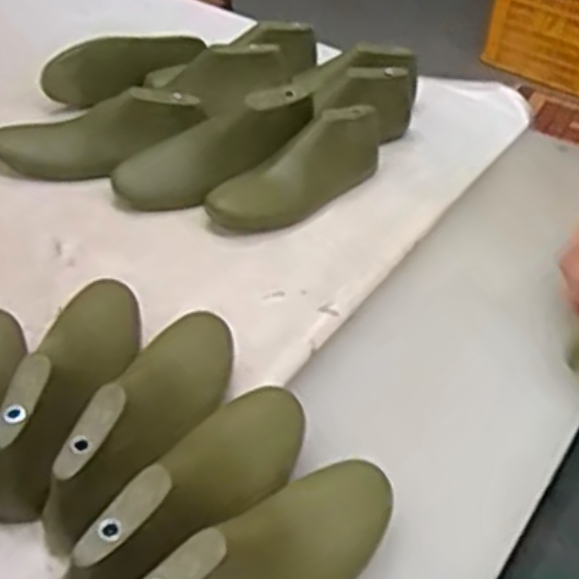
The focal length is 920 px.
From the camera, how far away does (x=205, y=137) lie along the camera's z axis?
3.451ft

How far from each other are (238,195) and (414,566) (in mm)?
484

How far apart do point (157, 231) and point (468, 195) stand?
38.9cm

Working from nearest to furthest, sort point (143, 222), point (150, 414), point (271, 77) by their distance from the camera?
point (150, 414)
point (143, 222)
point (271, 77)

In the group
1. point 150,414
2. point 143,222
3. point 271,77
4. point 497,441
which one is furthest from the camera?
point 271,77

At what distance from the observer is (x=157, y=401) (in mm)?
756

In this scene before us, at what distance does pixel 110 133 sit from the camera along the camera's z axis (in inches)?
42.47

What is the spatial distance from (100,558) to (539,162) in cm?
82.2

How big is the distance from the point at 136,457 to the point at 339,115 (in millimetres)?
552

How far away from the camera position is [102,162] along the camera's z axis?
1.08 meters

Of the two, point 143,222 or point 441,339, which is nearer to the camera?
point 441,339

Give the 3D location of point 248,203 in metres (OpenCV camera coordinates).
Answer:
(-0.048, -0.099, 1.056)

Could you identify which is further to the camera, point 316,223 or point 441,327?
point 316,223

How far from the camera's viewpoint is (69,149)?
1.08 meters

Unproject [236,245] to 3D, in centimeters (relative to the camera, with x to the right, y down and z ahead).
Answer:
(-5.9, -5.0, 102.9)

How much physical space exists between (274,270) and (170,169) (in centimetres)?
17.7

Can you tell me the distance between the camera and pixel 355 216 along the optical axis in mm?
1058

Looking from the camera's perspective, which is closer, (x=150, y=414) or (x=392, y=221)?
(x=150, y=414)

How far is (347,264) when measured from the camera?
1.00m

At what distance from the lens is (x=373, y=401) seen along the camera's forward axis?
2.856 ft

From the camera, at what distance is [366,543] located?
2.375 feet

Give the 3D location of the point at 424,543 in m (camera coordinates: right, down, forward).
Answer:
(0.108, 0.204, 0.761)

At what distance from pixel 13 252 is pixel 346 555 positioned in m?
0.49
